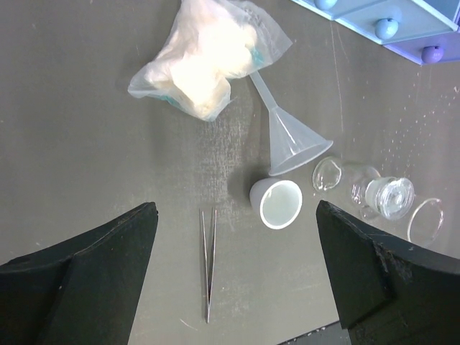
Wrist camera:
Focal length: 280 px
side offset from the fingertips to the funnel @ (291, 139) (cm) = 4.8 to the right
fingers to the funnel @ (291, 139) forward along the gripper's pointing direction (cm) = 9.8
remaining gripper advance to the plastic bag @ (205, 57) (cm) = 10.8
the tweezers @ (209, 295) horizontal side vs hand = left
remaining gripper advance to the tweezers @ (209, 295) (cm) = 0.8
